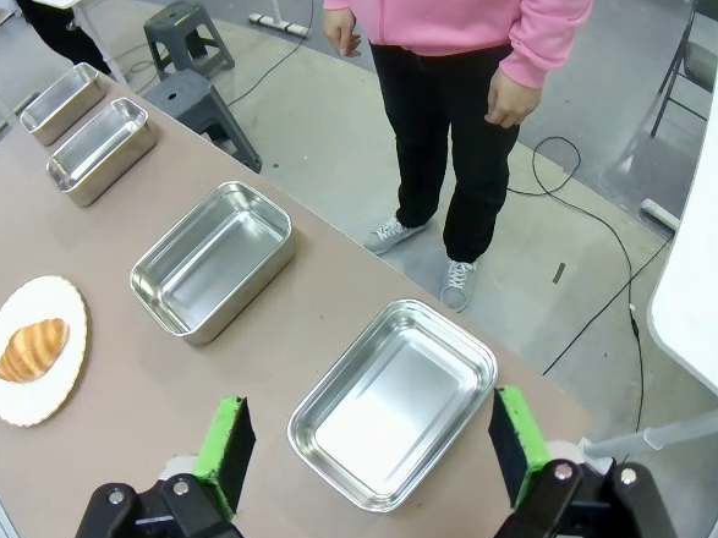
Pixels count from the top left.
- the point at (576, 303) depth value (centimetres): 139.1
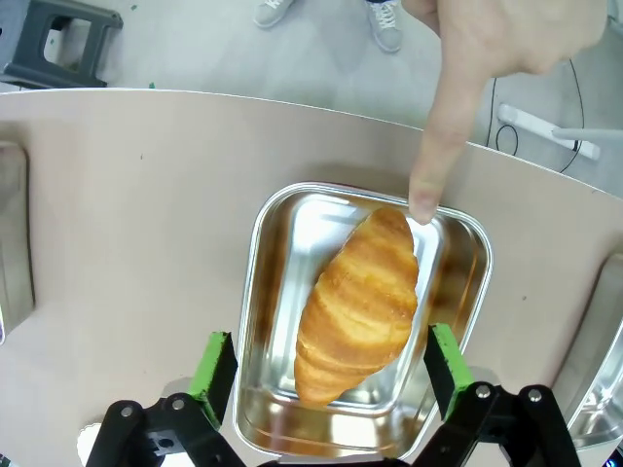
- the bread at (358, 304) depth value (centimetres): 17.2
